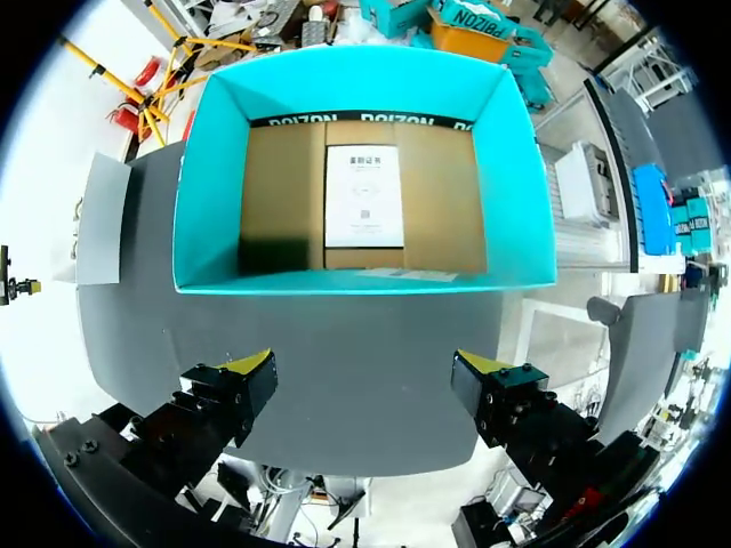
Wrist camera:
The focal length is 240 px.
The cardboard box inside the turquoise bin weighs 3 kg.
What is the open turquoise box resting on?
A dark grey table
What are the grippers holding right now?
Nothing
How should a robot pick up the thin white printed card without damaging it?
Grip it lightly by its edges so that it doesn't bend or crease.
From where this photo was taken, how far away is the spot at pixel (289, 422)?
35.0 cm
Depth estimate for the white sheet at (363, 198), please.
34.5 cm
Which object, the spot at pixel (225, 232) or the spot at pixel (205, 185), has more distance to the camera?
the spot at pixel (225, 232)
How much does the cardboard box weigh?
3 kg
